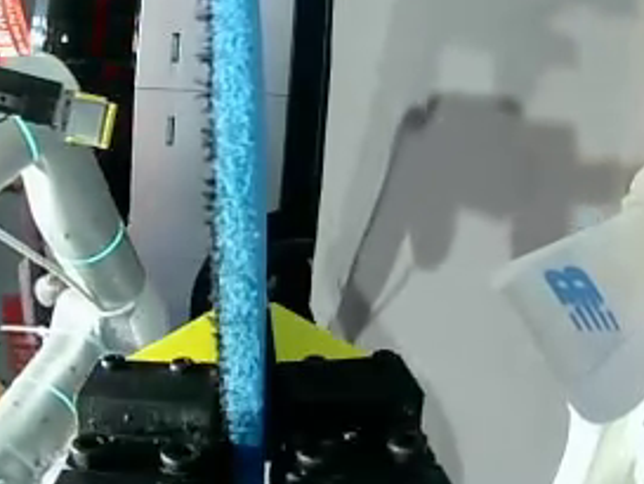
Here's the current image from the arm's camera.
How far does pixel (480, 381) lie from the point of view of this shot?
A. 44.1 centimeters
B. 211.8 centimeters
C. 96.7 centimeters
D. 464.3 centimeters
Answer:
A
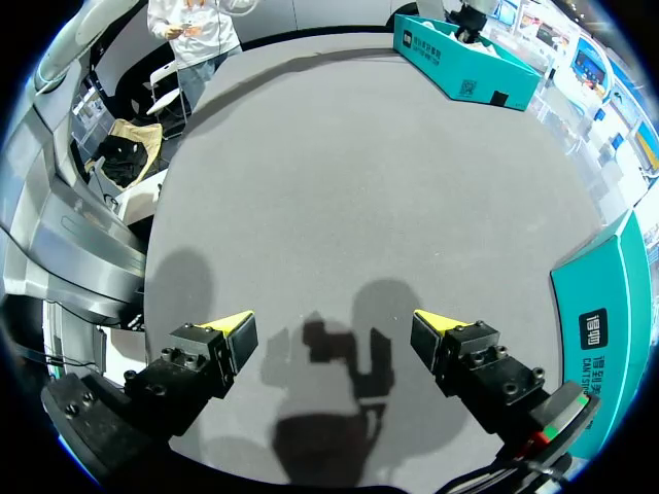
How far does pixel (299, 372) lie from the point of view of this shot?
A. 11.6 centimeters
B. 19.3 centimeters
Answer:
B
